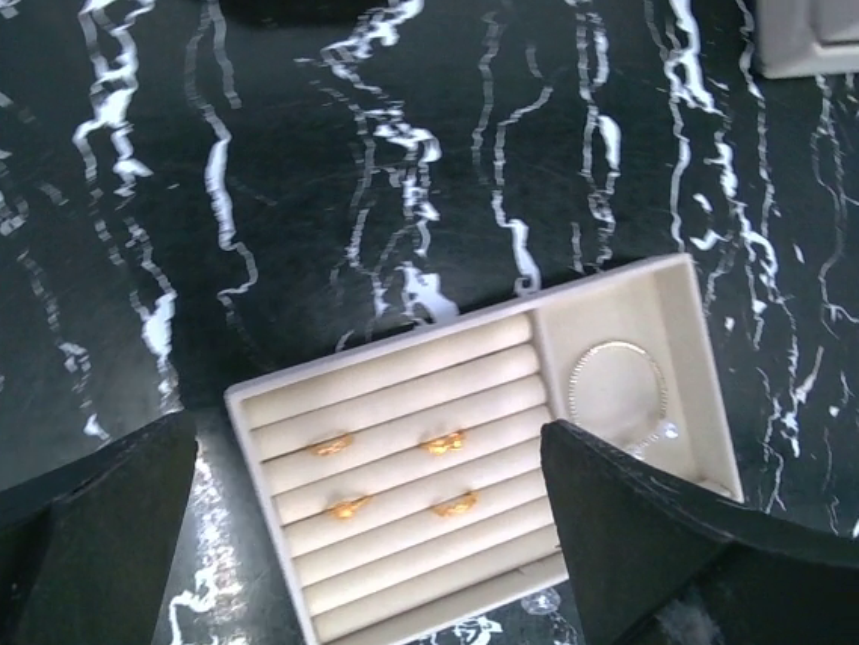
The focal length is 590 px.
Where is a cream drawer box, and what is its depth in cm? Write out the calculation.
Location: (408, 434)
Opposite edges: (271, 533), (720, 390)
Span in pixels = sqrt((720 - 271)**2 + (533 - 390)**2) = 471 px
Physical span ~ 22.7 cm
Depth = focal length * physical span / span in pixels = 590 * 22.7 / 471 = 28.4 cm
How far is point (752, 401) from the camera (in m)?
0.33
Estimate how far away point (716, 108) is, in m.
0.31
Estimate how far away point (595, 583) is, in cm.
11.3
